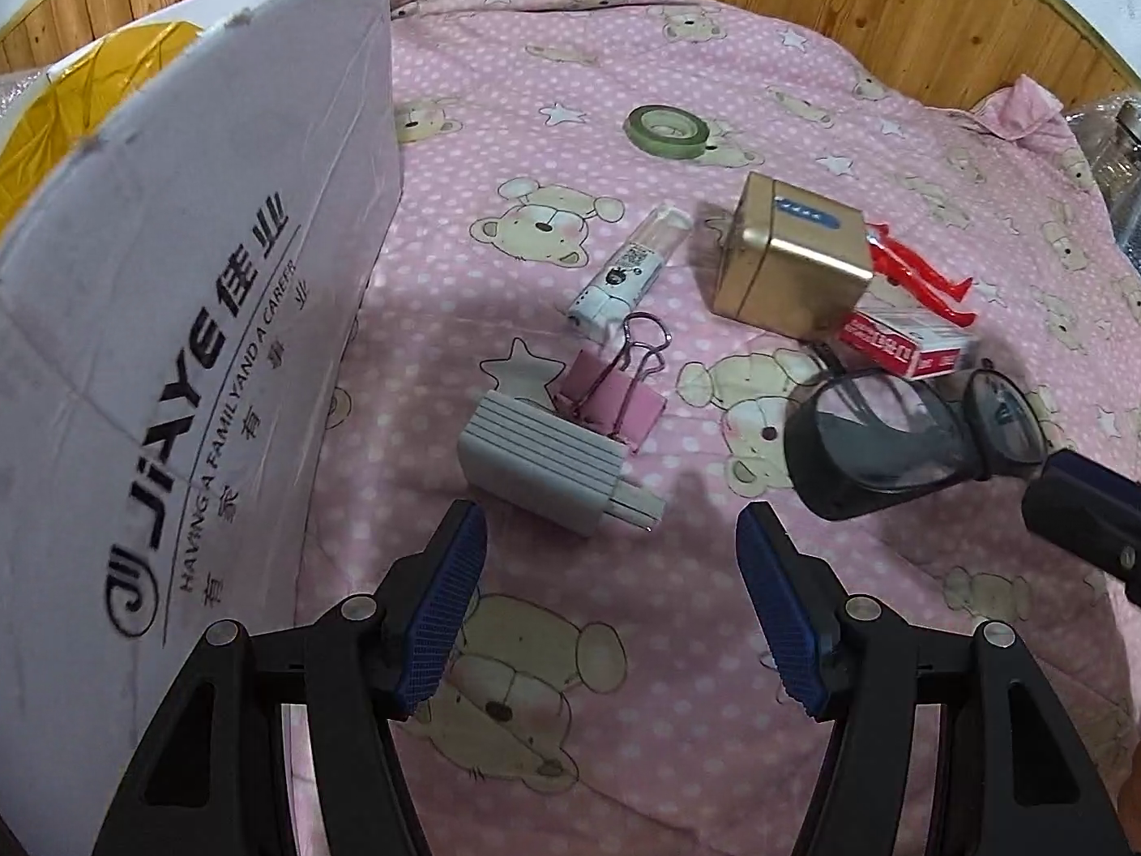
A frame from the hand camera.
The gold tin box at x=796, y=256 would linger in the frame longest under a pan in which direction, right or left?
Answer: Right
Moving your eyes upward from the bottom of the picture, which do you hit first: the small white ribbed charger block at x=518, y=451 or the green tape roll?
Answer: The small white ribbed charger block
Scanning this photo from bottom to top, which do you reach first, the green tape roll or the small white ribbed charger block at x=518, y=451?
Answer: The small white ribbed charger block
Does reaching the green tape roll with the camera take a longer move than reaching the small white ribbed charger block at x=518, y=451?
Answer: Yes
